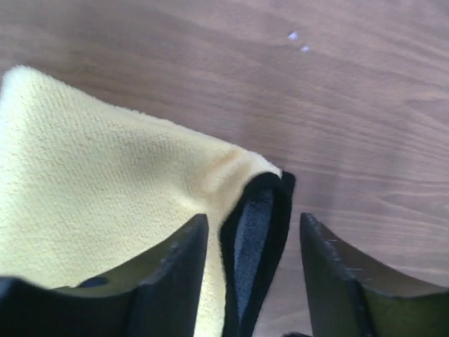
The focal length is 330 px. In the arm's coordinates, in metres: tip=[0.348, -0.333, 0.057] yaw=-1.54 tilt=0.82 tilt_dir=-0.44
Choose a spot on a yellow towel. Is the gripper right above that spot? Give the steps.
Yellow towel: pixel (93, 180)
Where the gripper would land: (229, 204)
Gap right in the image: about -0.065 m
Gap up in the image: about 0.016 m
Image right, in the arm's axes = (cos(yaw), sin(yaw)) = (cos(-1.54), sin(-1.54)) = (0.031, -1.000)
Image up, in the arm's axes = (-sin(yaw), cos(yaw)) = (1.000, 0.031)
Move = gap right * image right + gap up * image up = -0.065 * (0.031, -1.000) + 0.016 * (1.000, 0.031) = (0.014, 0.065) m
New position = tip + move = (0.348, -0.333) + (0.014, 0.065) = (0.362, -0.268) m
Distance to move = sqrt(0.014^2 + 0.065^2) = 0.066 m
Lined up (within 0.02 m)? 0.066 >= 0.02, so no
